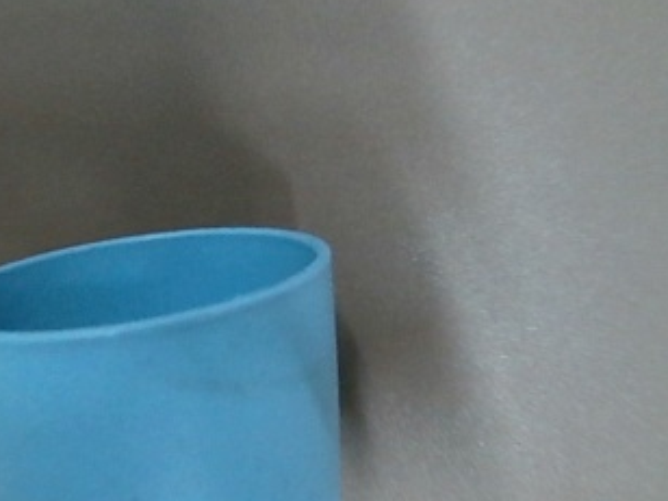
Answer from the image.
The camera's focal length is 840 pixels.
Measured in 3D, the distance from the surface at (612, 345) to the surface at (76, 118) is 139mm.
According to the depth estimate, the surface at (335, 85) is 199mm from the camera.
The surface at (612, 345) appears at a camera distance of 205mm.
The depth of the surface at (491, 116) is 200mm.
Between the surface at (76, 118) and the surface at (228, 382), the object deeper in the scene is the surface at (76, 118).
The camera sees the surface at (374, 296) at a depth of 203mm.
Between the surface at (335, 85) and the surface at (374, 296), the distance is 50mm.
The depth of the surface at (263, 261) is 187mm.
